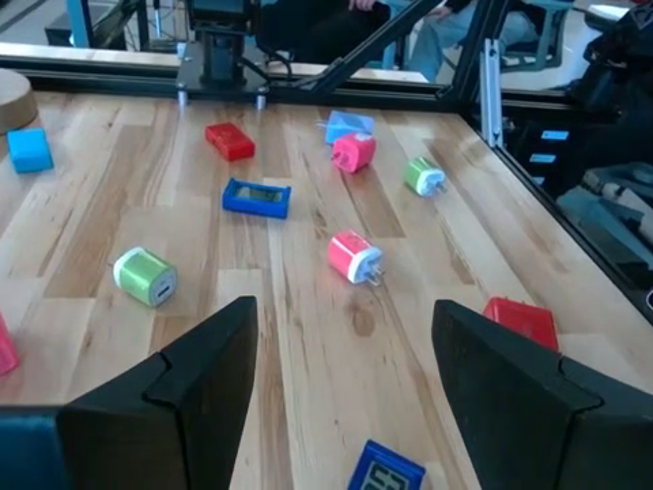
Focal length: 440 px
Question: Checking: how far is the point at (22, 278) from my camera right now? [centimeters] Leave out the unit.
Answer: 32.0

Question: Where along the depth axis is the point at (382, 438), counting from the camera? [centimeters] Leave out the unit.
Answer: 26.7

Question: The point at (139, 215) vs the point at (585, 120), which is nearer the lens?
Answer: point at (139, 215)

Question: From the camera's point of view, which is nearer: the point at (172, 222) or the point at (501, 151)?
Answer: point at (172, 222)

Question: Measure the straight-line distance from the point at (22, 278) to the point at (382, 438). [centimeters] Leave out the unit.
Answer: 28.5

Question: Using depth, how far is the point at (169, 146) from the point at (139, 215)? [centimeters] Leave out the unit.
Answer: 13.7

